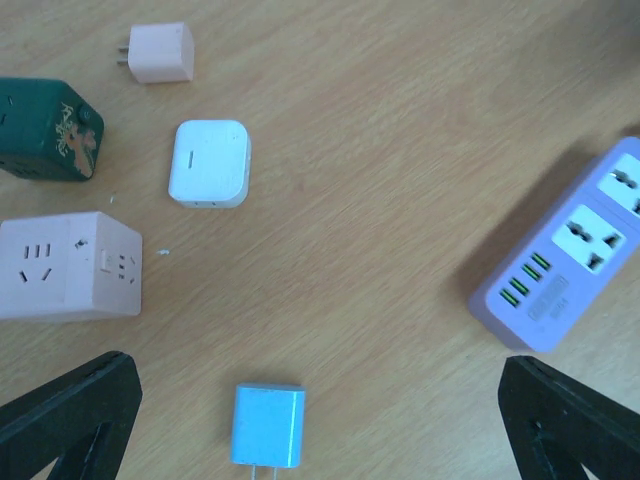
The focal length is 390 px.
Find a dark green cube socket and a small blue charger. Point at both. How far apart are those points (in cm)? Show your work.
Dark green cube socket: at (49, 131), depth ≈ 25.2 cm
Small blue charger: at (268, 425), depth ≈ 22.6 cm
Gap across the image ≈ 23.0 cm
Depth gap = 25.2 - 22.6 = 2.6 cm
Total distance = √(gap across the image² + depth gap²) = √(23.0² + 2.6²) = 23.1 cm
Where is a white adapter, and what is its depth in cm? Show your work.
Position in the image: (208, 163)
Edges: (209, 120), (209, 207)
Size in pixels = 207 - 120 = 87 px
Real size ≈ 6.6 cm
Depth = focal length × real size / size in pixels = 390 × 6.6 / 87 = 29.6 cm
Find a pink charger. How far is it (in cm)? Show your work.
Position in the image: (158, 52)
Edges: (127, 55), (194, 51)
Size in pixels = √((194 - 127)² + (55 - 51)²) = 67 px
Real size ≈ 5.2 cm
Depth = focal length × real size / size in pixels = 390 × 5.2 / 67 = 30.3 cm
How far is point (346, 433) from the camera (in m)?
0.248
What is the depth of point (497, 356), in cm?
25.6
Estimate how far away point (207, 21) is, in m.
0.335
